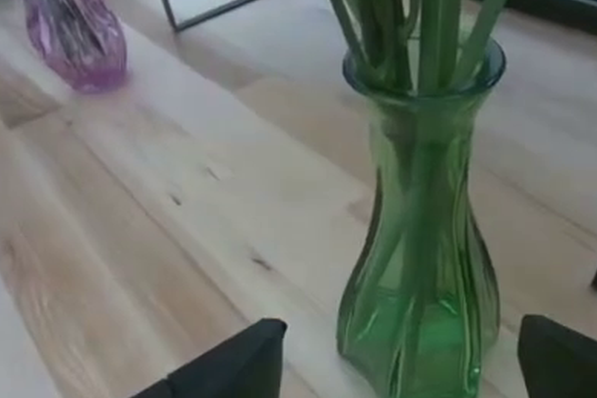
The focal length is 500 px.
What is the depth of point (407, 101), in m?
0.110
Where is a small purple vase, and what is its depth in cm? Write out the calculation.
Position in the image: (72, 25)
Edge pixels: (41, 54), (103, 2)
Span in pixels = √((103 - 41)² + (54 - 2)²) = 81 px
Actual span ≈ 5.6 cm
Distance from the camera = focal length × actual span / span in pixels = 500 × 5.6 / 81 = 34.6 cm
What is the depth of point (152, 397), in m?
0.068
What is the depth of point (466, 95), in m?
0.109
